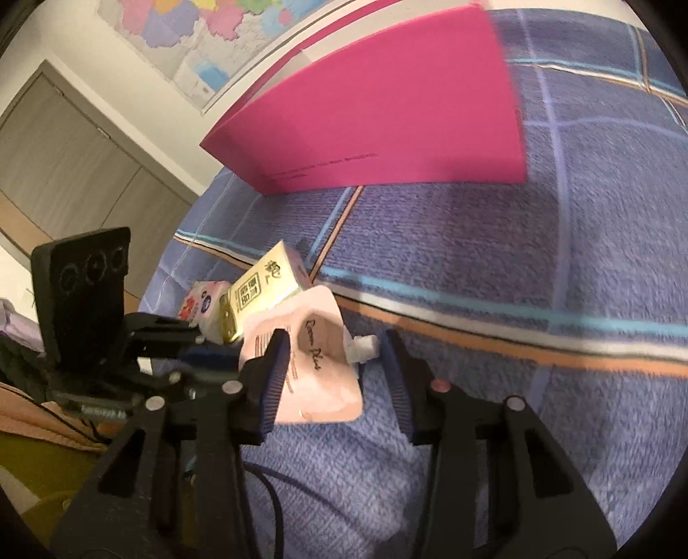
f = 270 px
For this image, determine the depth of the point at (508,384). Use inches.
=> Around 3.2 inches.
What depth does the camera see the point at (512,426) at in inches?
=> Around 2.0 inches.
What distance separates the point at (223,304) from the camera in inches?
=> Around 7.4 inches.
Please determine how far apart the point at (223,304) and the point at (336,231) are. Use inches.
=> Around 4.0 inches.
